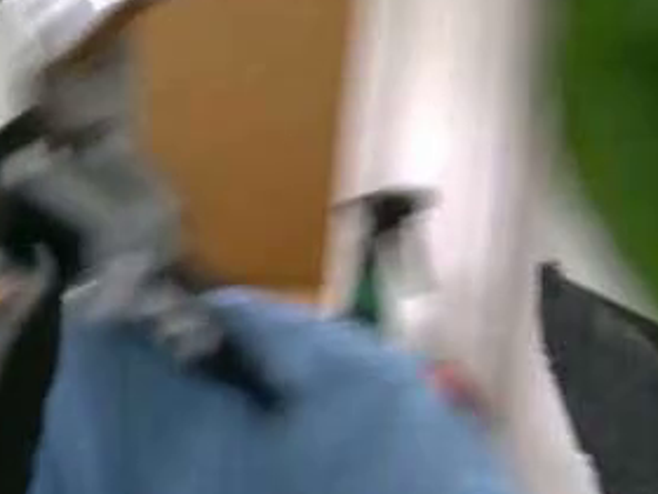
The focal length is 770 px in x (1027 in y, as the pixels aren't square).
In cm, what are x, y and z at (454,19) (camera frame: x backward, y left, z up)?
(-80.1, -12.4, 17.1)

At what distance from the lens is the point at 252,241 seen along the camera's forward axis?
3.517 ft

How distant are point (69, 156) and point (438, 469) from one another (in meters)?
0.16

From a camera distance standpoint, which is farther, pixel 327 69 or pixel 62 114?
pixel 327 69

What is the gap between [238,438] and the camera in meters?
0.31

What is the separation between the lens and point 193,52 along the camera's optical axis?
0.98 meters

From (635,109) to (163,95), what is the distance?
77.1 centimetres

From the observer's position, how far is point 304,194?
105.6cm

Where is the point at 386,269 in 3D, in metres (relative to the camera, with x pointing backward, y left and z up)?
(-0.774, -0.055, -0.018)

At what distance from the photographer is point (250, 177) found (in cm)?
104.0

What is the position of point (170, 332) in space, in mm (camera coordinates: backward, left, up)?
(-289, 62, -25)

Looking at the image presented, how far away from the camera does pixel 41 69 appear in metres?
0.27

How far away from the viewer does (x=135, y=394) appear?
0.30 m

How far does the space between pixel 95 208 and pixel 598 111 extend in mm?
198

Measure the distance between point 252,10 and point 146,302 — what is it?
72.9 cm

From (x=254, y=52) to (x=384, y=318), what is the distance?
0.35 metres

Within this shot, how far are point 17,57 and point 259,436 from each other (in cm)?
14.5

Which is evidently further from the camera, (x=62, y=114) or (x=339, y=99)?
(x=339, y=99)

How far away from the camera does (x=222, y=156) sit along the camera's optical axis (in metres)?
1.03

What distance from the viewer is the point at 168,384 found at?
30.5 centimetres
